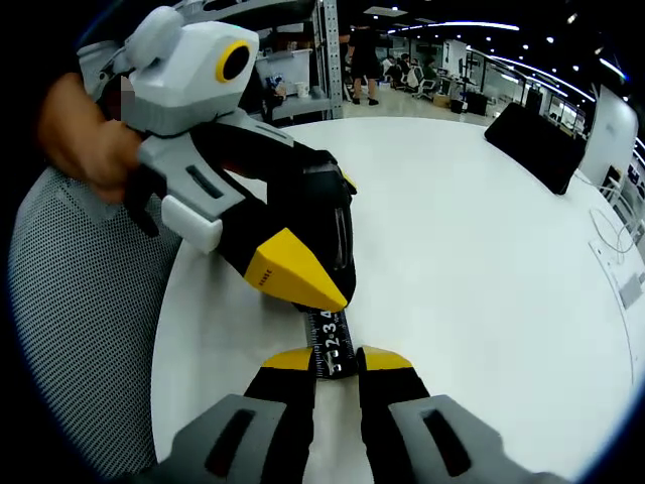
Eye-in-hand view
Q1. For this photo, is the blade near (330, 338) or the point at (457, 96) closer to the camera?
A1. the blade near (330, 338)

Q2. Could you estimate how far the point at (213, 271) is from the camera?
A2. 174mm

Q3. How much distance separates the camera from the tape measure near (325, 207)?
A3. 102mm

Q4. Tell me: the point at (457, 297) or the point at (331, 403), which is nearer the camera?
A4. the point at (331, 403)

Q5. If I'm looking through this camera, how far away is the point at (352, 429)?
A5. 91mm

